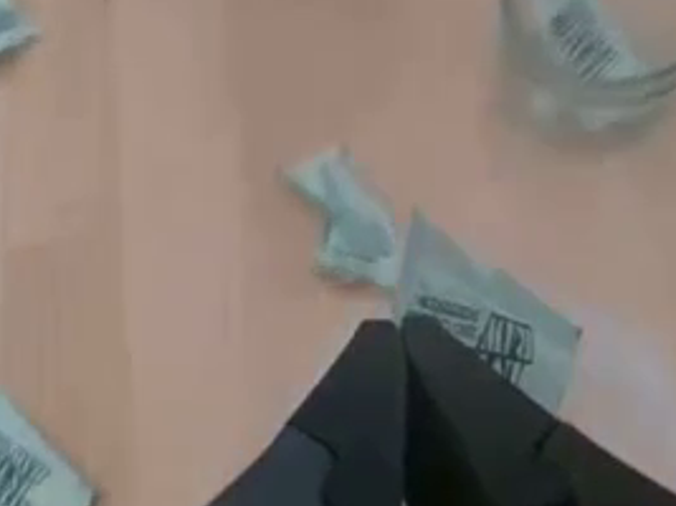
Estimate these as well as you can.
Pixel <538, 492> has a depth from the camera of 63 mm.
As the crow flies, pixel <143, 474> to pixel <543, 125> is 190 mm.
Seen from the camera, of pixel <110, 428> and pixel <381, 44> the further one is pixel <381, 44>.
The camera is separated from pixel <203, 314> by 293 mm.
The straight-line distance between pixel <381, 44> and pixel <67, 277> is 153 mm.
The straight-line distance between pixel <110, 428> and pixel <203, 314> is 50 mm.
